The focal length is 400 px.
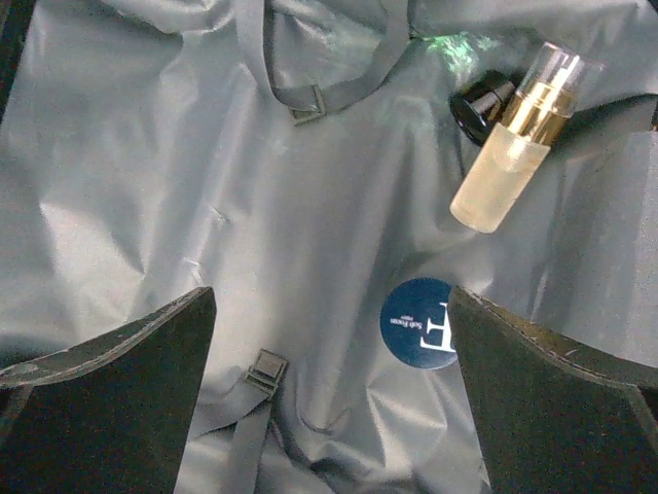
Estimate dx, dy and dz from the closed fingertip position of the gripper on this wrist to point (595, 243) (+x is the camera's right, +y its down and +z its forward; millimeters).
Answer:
(129, -20, 45)

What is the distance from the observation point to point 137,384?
9.2 cm

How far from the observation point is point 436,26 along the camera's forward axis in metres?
0.264

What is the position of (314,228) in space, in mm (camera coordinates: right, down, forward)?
(-16, -16, 320)

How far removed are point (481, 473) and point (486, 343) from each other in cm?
20.2

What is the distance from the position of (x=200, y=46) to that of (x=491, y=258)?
0.982 ft

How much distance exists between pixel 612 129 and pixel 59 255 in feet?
1.311

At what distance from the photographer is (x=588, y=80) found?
0.222 m

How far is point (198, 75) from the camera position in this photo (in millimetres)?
346

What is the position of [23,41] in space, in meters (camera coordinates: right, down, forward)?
(-0.215, -0.144, 0.276)

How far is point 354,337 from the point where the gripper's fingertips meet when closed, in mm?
158

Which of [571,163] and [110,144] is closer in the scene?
[571,163]

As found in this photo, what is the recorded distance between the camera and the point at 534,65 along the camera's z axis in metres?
0.238

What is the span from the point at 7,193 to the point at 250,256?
181 mm

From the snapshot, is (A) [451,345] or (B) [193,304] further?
(A) [451,345]

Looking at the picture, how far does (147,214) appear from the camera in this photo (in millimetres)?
348

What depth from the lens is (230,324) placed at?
326mm

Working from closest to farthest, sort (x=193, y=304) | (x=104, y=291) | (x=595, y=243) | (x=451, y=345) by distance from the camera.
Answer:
(x=193, y=304) → (x=595, y=243) → (x=451, y=345) → (x=104, y=291)

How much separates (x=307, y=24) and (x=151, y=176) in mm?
183

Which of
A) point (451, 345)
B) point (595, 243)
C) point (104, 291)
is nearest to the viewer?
point (595, 243)

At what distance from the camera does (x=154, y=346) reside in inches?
3.95

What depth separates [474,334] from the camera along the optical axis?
0.123m

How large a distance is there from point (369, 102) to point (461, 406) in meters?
0.236

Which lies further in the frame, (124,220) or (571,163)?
(124,220)

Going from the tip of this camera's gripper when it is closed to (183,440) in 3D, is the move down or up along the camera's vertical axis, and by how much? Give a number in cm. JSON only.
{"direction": "down", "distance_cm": 4.1}

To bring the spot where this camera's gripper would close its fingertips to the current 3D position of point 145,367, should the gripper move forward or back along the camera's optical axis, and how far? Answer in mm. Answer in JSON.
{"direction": "back", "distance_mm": 54}

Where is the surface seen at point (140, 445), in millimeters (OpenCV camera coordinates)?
(-45, 46, 93)
